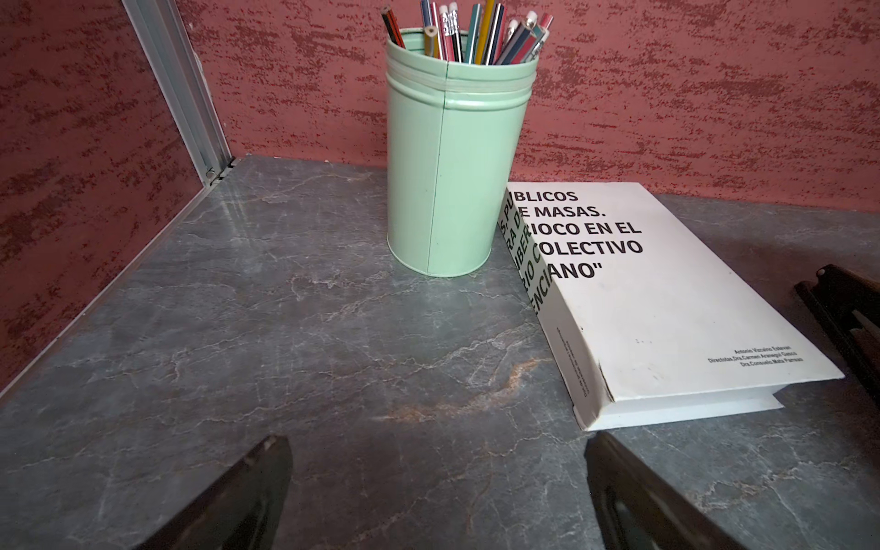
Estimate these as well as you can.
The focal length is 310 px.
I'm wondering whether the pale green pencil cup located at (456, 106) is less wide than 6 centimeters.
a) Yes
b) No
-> b) No
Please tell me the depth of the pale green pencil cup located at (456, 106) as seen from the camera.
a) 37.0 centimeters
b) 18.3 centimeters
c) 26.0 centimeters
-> b) 18.3 centimeters
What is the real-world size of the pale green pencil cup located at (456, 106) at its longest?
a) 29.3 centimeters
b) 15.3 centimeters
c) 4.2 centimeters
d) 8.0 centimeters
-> b) 15.3 centimeters
